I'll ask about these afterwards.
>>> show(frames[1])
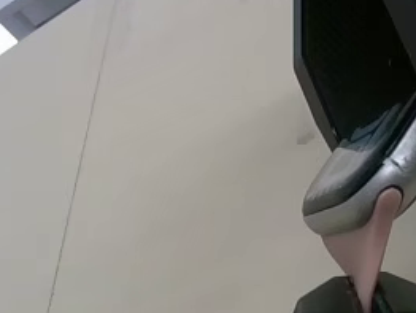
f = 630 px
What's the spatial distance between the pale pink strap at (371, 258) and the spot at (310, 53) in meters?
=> 0.047
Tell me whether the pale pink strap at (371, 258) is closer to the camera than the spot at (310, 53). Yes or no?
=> yes
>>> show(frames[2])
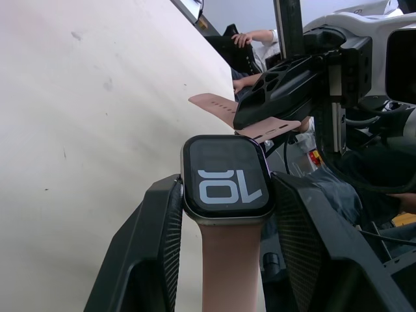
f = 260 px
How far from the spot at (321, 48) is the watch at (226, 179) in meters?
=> 0.128
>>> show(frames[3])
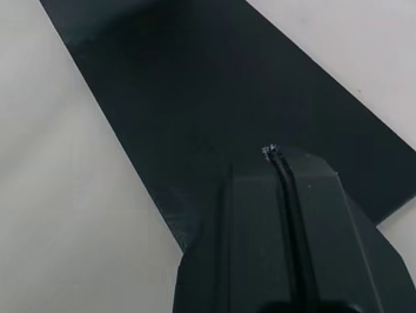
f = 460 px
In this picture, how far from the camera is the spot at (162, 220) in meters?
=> 0.105
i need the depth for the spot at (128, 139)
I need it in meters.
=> 0.117
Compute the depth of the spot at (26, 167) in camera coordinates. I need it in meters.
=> 0.120
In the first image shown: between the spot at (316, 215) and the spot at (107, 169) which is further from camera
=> spot at (107, 169)
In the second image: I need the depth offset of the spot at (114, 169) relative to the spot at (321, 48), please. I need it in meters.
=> 0.026
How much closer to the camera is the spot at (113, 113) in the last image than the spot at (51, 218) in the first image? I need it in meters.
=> 0.267
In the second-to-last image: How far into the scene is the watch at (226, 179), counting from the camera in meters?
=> 0.097
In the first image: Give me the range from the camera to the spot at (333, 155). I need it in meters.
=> 0.103
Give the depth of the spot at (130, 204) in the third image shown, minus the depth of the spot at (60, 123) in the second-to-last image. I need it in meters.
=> -0.071
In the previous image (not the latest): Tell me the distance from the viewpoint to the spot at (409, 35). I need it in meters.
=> 0.144
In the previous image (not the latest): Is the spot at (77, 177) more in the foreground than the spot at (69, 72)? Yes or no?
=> yes
